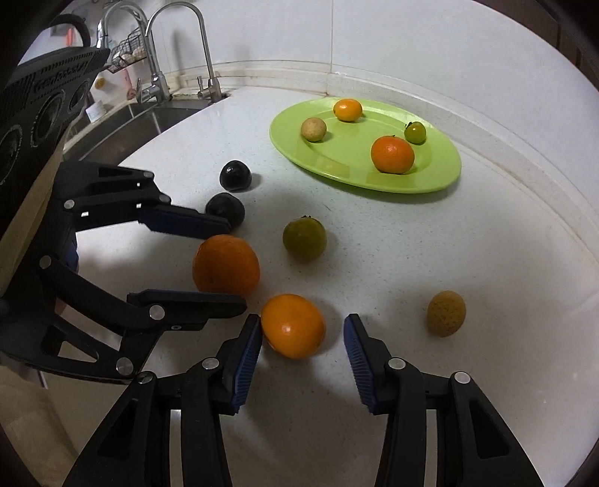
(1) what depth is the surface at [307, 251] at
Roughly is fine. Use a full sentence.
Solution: The distance from the camera to the surface at [307, 251] is 0.14 metres.
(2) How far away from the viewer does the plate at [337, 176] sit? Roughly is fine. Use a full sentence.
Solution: The camera is separated from the plate at [337, 176] by 0.17 metres.
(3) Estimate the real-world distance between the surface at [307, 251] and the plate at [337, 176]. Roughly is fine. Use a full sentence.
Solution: Measured in 3D, the distance from the surface at [307, 251] to the plate at [337, 176] is 0.07 metres.
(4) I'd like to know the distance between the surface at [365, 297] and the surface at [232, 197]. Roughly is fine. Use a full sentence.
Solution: The direct distance between the surface at [365, 297] and the surface at [232, 197] works out to 0.11 metres.
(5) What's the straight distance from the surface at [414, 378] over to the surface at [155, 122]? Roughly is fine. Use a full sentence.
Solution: The 3D distance between the surface at [414, 378] and the surface at [155, 122] comes to 0.62 metres.
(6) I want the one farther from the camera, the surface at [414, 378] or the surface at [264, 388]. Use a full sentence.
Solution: Between the surface at [264, 388] and the surface at [414, 378], the one that lies farther from the camera is the surface at [264, 388].
